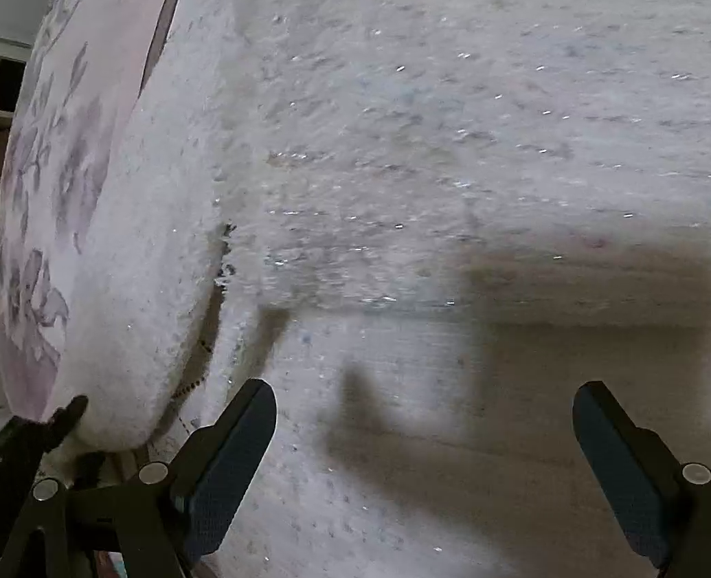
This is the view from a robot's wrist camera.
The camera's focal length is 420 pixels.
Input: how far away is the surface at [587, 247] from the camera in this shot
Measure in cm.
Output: 12.0
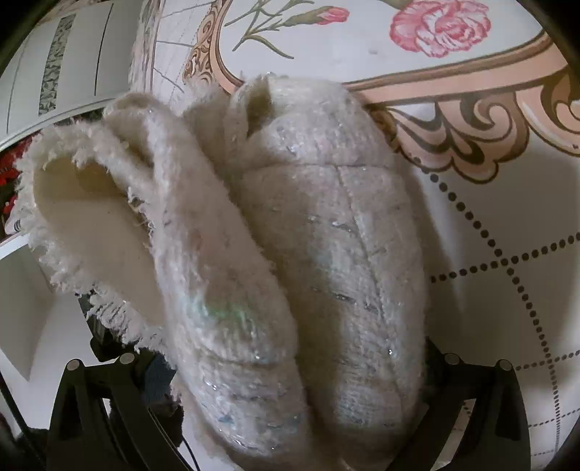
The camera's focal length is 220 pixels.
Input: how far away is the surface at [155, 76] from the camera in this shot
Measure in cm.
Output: 22.9
